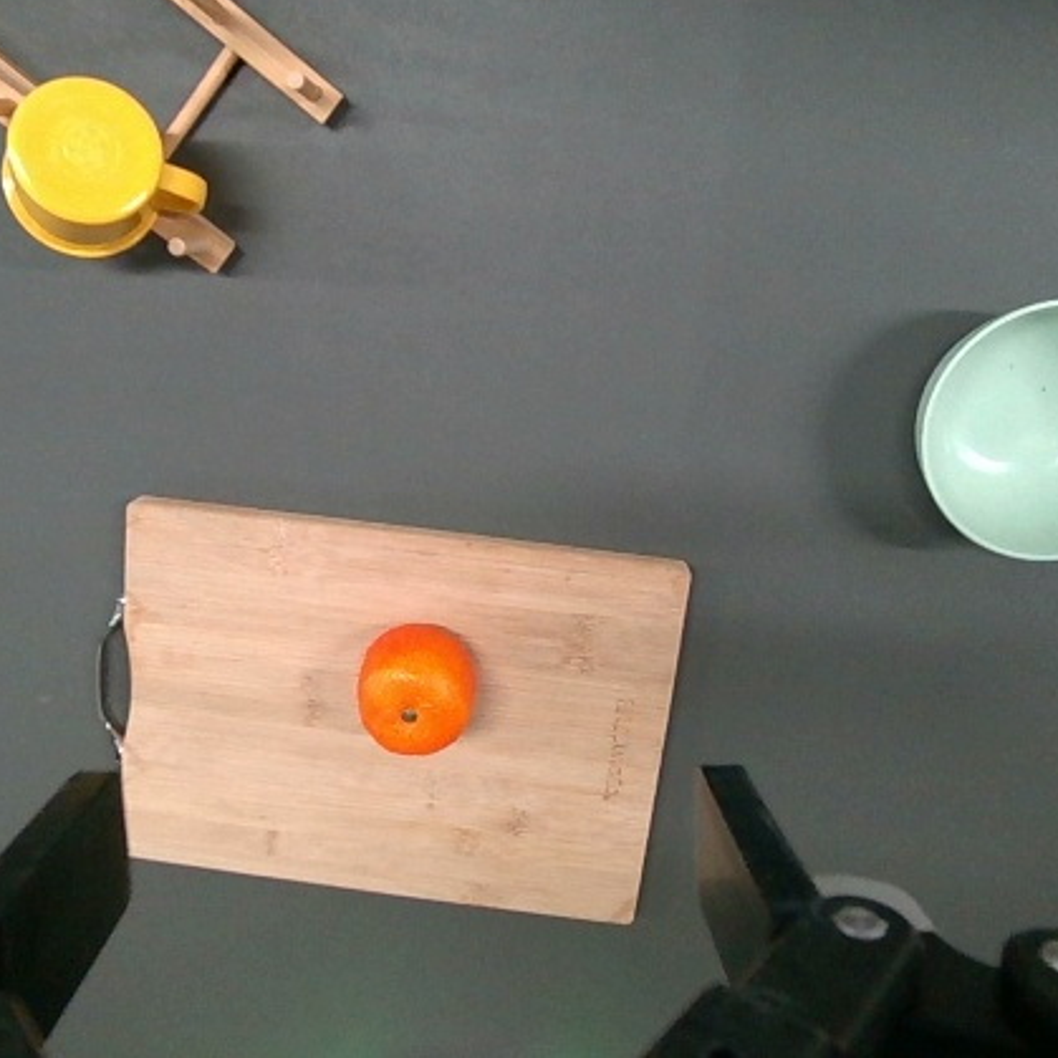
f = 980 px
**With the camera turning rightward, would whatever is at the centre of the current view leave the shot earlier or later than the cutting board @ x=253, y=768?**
later

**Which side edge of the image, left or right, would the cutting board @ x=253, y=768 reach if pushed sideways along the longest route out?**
right

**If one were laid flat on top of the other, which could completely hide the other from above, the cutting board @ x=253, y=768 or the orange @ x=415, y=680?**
the cutting board

